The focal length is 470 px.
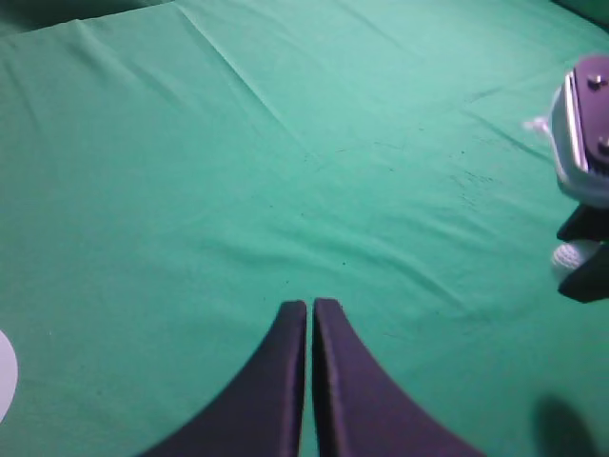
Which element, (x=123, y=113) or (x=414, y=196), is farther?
(x=123, y=113)

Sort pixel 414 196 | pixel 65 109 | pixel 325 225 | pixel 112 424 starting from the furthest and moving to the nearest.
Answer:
pixel 65 109 > pixel 414 196 > pixel 325 225 > pixel 112 424

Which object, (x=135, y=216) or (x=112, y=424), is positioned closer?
(x=112, y=424)

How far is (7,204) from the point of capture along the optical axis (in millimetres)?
413

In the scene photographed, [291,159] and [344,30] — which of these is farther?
[344,30]

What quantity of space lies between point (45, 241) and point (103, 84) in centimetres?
21.5

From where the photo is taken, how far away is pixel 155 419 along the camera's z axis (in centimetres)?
31.5

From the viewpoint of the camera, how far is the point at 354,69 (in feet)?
1.929

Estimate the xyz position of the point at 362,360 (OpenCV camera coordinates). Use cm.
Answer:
(1.1, 2.8, 8.8)

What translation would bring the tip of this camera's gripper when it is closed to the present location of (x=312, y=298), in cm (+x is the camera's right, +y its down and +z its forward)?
(0.4, 3.8, 26.1)

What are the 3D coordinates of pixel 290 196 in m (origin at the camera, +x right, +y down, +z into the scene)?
(-0.013, -0.015, 0.447)

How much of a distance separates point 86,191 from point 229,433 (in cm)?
41.4

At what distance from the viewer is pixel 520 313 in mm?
389

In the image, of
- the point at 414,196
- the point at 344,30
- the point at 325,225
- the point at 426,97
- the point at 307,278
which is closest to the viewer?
the point at 307,278

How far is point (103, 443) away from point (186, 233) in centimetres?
17.0

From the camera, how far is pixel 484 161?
1.646 ft

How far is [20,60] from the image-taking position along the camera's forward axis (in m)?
0.540

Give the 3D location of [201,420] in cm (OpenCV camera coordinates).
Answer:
(-1.5, 3.0, 6.8)

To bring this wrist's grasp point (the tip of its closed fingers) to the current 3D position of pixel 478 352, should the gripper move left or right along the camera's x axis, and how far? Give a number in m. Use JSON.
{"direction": "right", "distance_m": 0.132}

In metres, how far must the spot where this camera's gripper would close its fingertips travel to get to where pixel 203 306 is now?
0.265

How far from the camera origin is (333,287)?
1.276 feet

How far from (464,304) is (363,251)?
3.70 inches

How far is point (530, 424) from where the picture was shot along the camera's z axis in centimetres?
33.4

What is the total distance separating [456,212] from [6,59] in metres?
0.524

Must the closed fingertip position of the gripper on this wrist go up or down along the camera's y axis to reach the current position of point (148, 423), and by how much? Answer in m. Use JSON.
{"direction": "down", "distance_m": 0.108}

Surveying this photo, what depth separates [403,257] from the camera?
41.4 centimetres

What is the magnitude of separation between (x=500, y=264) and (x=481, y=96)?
0.810 feet
